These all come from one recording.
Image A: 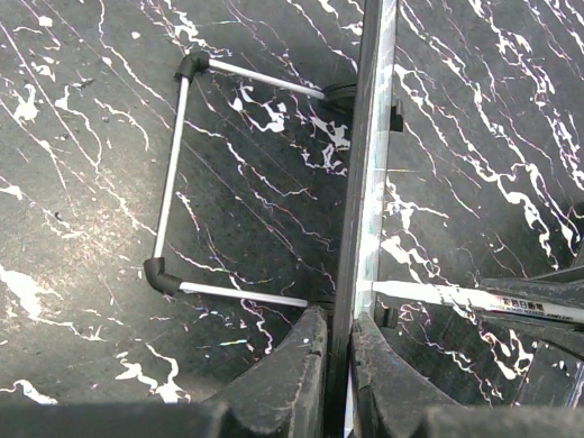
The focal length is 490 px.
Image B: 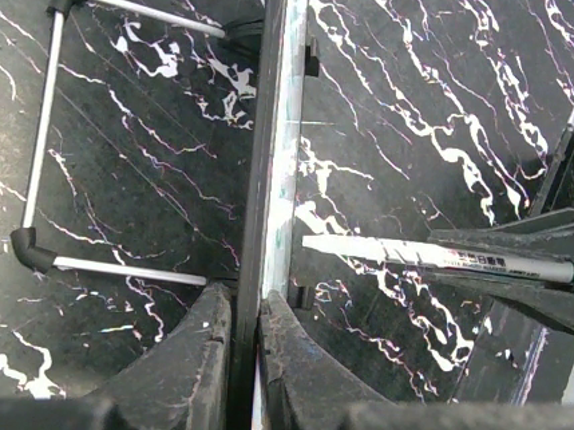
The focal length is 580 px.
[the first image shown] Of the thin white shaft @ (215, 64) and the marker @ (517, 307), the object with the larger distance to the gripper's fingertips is the thin white shaft.
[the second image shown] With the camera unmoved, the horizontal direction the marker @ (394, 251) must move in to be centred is left.
